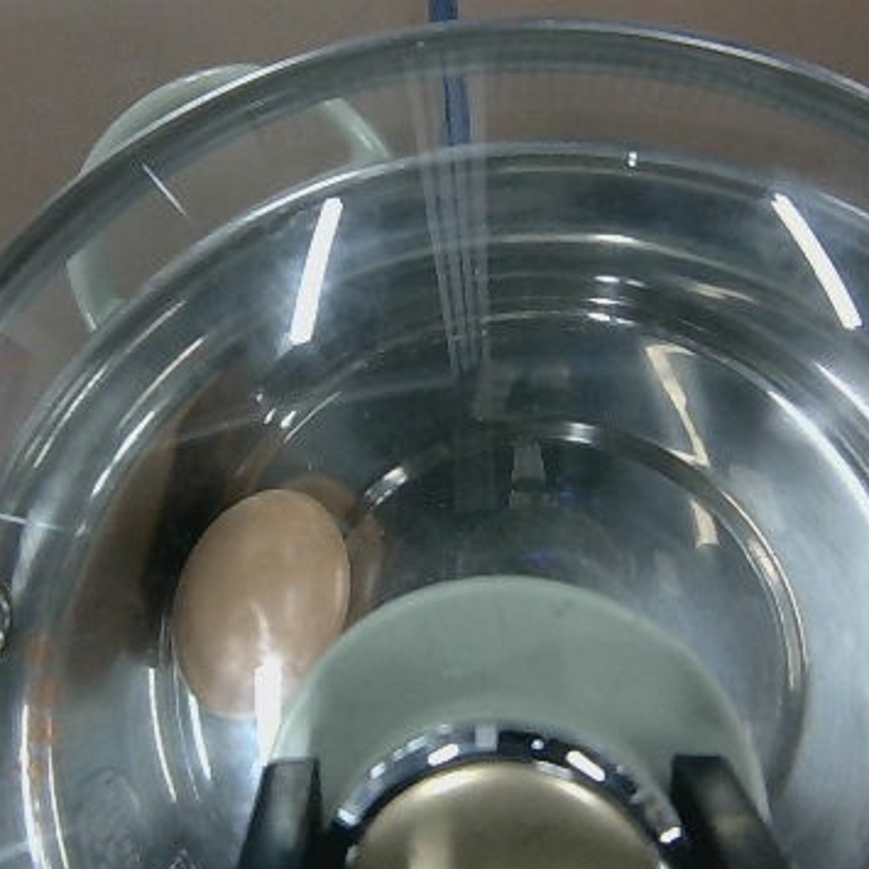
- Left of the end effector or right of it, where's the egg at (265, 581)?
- left
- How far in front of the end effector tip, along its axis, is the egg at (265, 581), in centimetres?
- 11.7 cm or so.
